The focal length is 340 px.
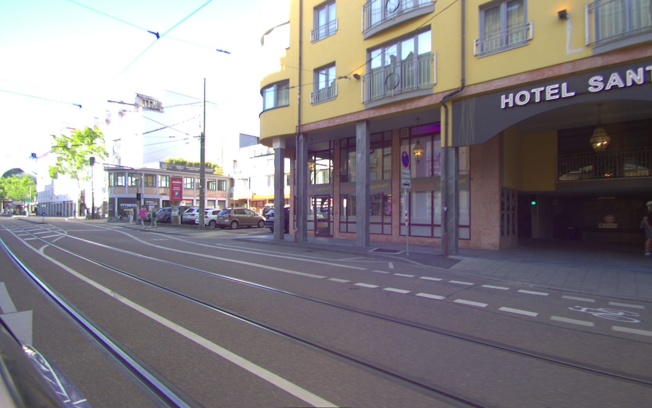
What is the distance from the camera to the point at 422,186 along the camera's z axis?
575 inches

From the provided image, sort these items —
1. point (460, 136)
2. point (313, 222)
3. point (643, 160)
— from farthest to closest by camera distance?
point (313, 222) > point (643, 160) > point (460, 136)

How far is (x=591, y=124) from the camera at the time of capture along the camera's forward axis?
13.9m

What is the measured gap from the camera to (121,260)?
33.7ft

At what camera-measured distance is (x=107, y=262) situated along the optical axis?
10130 millimetres

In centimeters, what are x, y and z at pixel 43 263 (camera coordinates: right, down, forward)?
(-791, 167, 966)

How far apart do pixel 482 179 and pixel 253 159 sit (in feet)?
143

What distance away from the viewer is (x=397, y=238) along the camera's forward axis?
1537 centimetres

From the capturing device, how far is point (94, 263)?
9922 millimetres

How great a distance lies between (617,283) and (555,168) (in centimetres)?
926

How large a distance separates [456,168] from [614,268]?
186 inches

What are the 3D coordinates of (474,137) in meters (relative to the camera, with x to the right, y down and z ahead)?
(4.78, -1.98, 10.54)

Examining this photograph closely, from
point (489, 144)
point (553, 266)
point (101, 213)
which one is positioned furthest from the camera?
point (101, 213)

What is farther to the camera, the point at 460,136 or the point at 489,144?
the point at 489,144

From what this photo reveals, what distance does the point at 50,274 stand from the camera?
25.9 ft

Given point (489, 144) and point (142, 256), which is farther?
point (489, 144)

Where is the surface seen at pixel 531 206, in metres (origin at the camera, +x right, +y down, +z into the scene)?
(11.44, 0.17, 18.38)

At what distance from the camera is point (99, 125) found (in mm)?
59972

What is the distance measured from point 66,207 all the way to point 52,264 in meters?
86.2

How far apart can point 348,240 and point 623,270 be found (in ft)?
34.4

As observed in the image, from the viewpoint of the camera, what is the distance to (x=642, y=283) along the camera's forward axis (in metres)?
7.02

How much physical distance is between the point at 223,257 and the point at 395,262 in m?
5.58

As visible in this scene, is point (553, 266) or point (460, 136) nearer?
point (553, 266)
